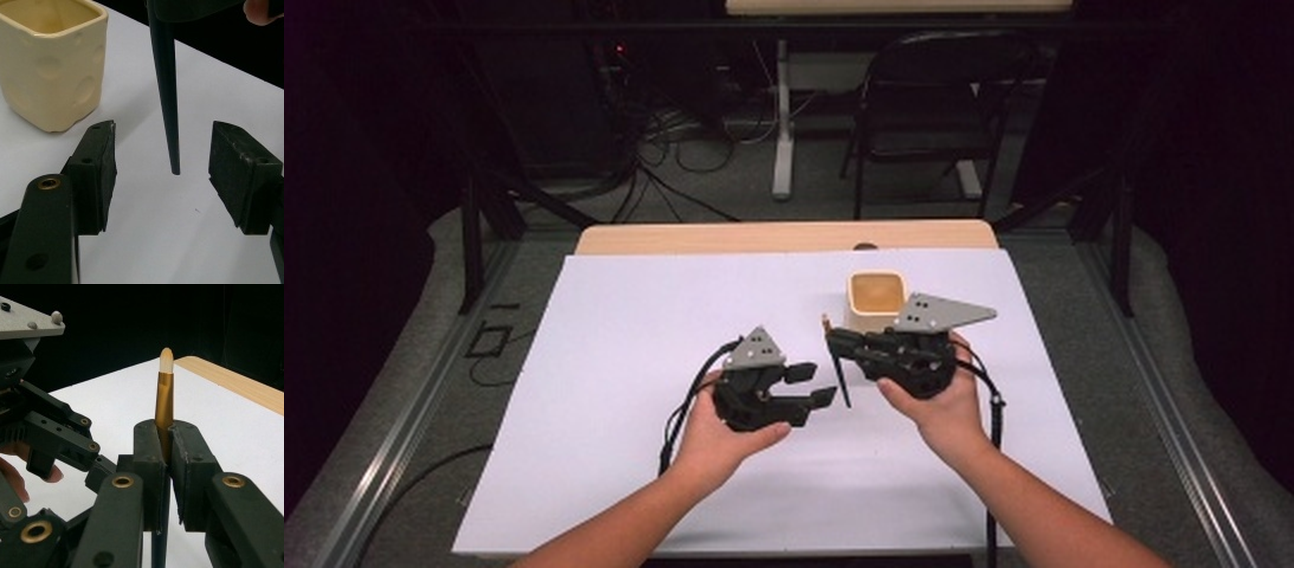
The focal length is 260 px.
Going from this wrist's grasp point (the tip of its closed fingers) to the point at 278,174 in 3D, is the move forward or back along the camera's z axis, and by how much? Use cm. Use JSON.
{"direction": "back", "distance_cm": 3.3}

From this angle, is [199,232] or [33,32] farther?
[199,232]

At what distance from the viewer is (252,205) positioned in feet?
0.268

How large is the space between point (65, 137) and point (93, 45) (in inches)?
3.82

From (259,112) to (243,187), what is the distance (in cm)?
30.7

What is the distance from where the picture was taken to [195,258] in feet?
0.686

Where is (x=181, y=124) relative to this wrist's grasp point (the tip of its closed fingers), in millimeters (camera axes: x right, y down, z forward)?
(36, -23, 199)

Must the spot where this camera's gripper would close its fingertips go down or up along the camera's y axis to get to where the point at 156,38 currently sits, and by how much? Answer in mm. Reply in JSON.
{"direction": "up", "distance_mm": 38}

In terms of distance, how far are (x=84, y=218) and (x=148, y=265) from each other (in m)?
0.139

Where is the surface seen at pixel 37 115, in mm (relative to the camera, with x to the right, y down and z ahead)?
(-100, -25, 247)

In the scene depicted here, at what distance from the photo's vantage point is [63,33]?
0.190 metres

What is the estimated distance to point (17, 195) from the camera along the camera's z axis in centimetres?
21.8

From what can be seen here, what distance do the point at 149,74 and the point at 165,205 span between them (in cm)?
20.2

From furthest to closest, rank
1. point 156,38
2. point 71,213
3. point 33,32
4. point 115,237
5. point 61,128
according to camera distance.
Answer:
1. point 61,128
2. point 115,237
3. point 33,32
4. point 156,38
5. point 71,213

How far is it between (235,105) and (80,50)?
230 millimetres

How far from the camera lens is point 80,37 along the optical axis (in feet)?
0.669

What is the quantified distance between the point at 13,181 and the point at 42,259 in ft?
0.643

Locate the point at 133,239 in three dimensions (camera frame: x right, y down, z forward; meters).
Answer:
(-0.007, 0.080, 0.210)

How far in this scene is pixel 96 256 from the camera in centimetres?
19.7

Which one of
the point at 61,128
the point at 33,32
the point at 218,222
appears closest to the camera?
the point at 33,32

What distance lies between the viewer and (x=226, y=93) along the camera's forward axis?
1.208 feet

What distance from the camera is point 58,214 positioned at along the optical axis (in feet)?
0.207

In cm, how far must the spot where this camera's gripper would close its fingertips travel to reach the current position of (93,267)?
13.1

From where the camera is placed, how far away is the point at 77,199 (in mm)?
81

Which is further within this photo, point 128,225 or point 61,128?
point 61,128

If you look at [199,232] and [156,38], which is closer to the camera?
[156,38]

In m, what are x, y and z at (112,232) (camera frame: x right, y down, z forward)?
(-0.025, 0.074, 0.211)
